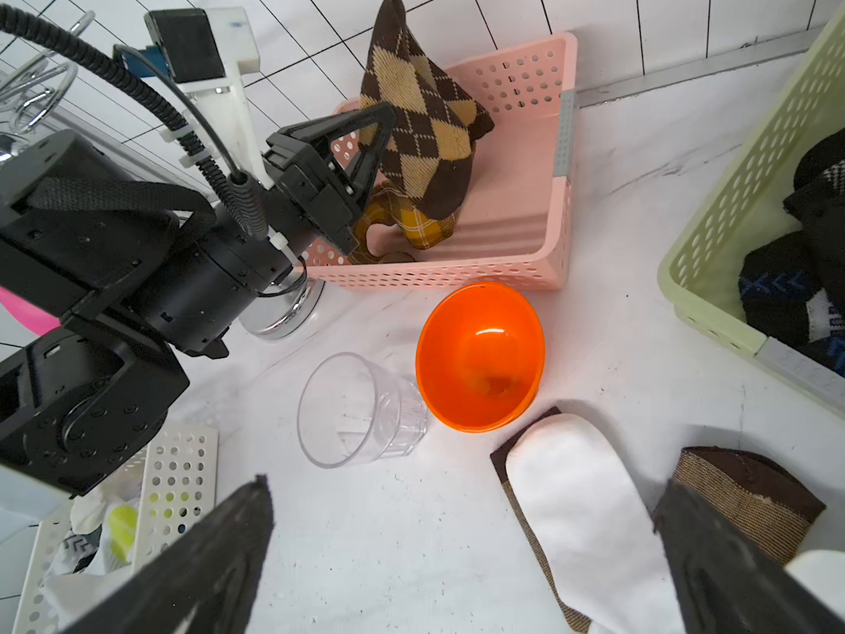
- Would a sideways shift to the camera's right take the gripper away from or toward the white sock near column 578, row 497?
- toward
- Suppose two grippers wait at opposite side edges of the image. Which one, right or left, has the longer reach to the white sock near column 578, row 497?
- left
